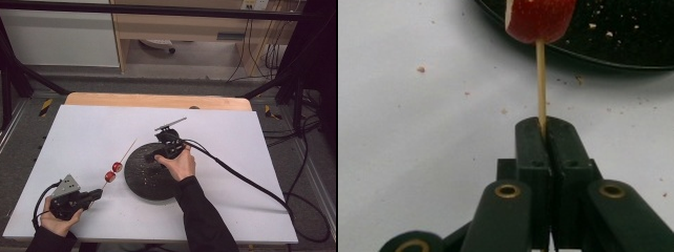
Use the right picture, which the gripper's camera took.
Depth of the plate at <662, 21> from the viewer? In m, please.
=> approx. 0.225 metres
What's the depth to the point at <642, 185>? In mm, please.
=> approx. 150 millimetres
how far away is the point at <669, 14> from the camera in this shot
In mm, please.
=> approx. 232 millimetres
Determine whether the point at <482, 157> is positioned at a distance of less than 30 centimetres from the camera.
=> yes
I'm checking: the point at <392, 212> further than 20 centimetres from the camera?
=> no
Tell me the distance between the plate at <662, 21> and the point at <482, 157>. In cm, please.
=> approx. 17.9 centimetres
